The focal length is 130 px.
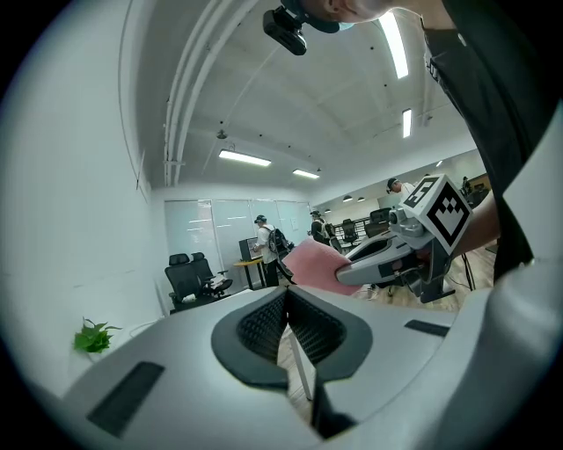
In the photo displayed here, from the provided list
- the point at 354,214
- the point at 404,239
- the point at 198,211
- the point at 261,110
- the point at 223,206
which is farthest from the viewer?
the point at 354,214

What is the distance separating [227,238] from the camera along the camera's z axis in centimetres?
324.6

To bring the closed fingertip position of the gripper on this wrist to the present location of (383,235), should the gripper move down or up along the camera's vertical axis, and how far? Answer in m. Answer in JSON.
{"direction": "up", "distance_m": 0.035}

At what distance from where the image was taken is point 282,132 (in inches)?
123.92

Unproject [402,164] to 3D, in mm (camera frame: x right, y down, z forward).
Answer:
(4201, -2125, 3584)

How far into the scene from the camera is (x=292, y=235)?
191.28 inches

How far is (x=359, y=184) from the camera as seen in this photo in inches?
187.43

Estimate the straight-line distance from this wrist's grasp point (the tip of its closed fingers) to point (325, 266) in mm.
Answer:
87

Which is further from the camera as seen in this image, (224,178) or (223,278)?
(224,178)

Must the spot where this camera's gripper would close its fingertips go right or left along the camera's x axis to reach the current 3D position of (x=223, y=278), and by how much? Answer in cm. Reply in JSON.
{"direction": "left", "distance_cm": 131.0}

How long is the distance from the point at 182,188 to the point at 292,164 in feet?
11.289

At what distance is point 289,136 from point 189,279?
411.1 cm

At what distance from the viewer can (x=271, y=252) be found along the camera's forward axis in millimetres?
2585

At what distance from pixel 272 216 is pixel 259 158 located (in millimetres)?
2086

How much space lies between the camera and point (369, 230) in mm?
1632

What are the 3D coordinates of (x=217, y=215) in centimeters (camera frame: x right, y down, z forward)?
(-170.8, -21.7, 319.0)

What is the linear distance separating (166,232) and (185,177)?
1405 mm

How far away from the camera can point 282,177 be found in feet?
16.777

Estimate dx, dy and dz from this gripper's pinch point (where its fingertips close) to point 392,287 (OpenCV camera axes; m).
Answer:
(1.589, 0.889, 1.424)

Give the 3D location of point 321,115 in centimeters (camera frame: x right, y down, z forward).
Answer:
(93.1, -274.5, 273.9)

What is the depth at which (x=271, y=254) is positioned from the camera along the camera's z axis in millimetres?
2583

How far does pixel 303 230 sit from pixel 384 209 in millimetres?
3938

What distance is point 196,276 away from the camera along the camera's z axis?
1962 millimetres

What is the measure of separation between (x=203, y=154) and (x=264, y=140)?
1630 millimetres

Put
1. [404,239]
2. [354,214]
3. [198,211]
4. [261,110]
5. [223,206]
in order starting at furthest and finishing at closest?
[354,214], [223,206], [198,211], [261,110], [404,239]

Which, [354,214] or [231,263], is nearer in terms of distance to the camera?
[231,263]

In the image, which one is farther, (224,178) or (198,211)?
(224,178)
